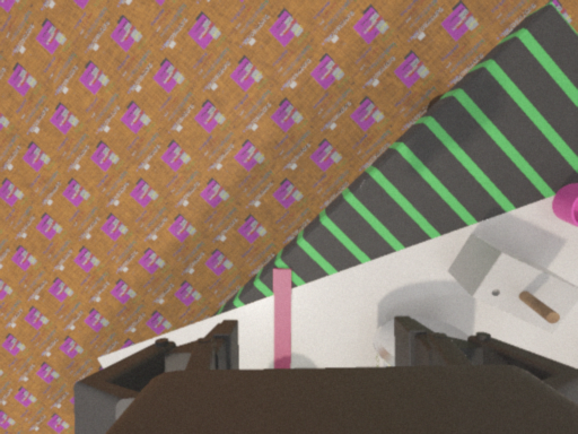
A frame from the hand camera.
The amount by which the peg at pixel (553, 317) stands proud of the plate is 2.8 centimeters.
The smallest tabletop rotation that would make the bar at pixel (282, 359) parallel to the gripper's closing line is 88 degrees.
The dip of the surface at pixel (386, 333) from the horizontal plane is 89 degrees.
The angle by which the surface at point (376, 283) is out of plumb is 90 degrees.
